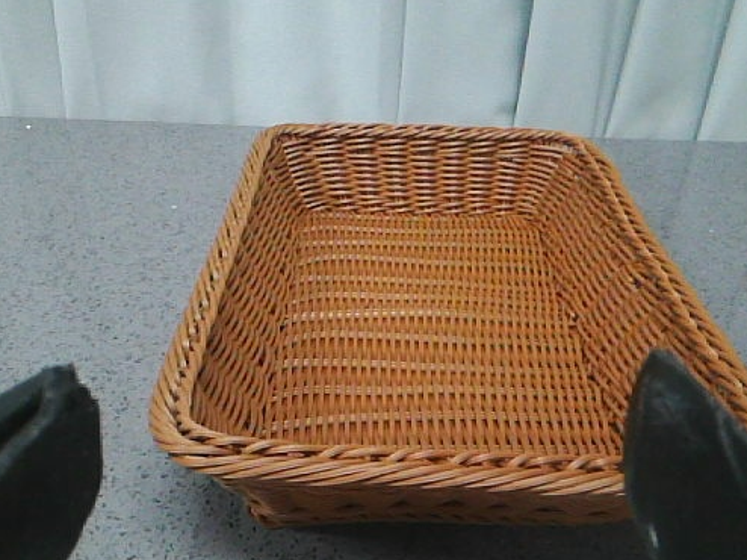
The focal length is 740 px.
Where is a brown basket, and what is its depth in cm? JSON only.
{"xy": [428, 317], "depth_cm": 43.6}
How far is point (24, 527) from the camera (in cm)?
8.2
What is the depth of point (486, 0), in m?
0.665
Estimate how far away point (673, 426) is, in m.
0.091
